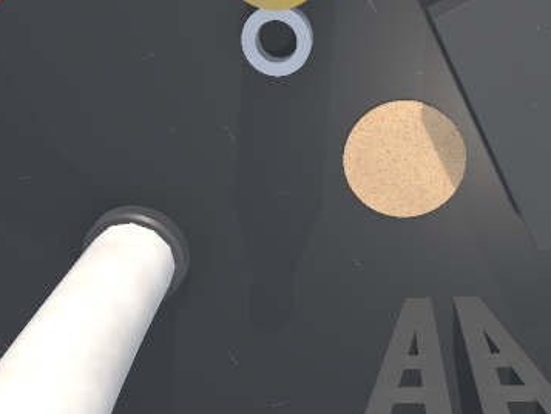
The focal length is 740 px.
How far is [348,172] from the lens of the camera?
0.611 m

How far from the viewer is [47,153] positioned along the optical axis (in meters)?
0.644

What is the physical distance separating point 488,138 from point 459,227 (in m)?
0.116

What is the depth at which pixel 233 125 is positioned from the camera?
613mm

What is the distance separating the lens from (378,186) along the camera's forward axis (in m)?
0.612

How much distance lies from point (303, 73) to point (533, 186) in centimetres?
19.8

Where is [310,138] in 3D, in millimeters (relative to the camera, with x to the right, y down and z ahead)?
(29, -56, 608)

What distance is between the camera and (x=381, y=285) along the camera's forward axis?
0.652 meters

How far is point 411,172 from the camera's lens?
60.4cm

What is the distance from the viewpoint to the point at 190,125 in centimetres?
61.8

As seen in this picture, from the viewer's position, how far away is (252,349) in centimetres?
69.6

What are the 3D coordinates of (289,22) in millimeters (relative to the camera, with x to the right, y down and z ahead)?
(11, -137, 555)
